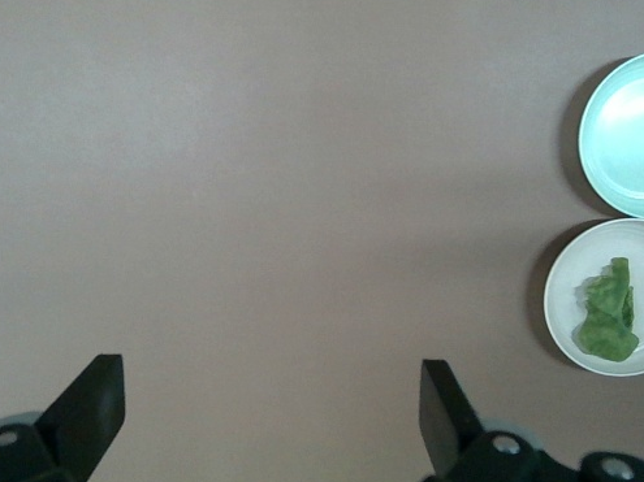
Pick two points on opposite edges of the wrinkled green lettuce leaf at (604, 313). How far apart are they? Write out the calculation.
Actual size: about 10.3 cm
Endpoints: (600, 276), (609, 359)
Size in the image = sqrt((609 - 600)^2 + (359 - 276)^2) = 83 px
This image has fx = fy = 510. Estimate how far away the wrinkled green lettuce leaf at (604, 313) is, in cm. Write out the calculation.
Depth = focal length * actual size / size in the image = 510 * 10.3 / 83 = 63.3 cm
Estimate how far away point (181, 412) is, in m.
0.652
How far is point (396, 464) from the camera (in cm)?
65.6
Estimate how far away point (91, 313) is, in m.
0.639
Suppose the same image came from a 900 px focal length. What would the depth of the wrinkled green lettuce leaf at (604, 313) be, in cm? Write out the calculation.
Depth = focal length * actual size / size in the image = 900 * 10.3 / 83 = 111.7 cm
